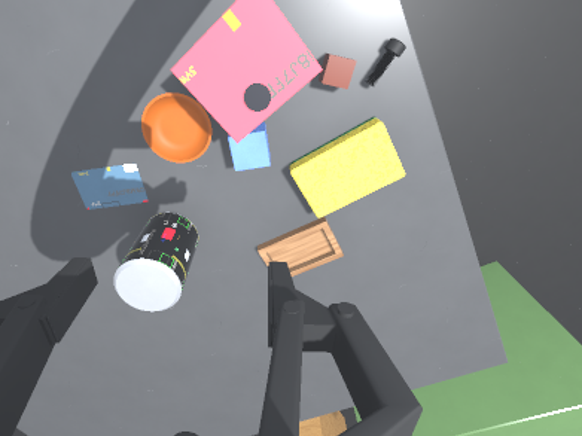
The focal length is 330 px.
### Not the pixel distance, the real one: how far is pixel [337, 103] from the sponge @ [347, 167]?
About 72 millimetres.

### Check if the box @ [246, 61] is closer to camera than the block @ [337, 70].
Yes.

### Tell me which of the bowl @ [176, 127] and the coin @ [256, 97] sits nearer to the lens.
The coin.

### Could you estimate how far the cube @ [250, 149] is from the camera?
About 350 millimetres.

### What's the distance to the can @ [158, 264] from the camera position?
About 335 millimetres.

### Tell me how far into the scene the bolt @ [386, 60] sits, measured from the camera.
About 342 millimetres.

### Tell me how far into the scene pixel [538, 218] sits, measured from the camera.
About 1511 millimetres.

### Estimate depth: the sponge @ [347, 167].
About 381 millimetres.

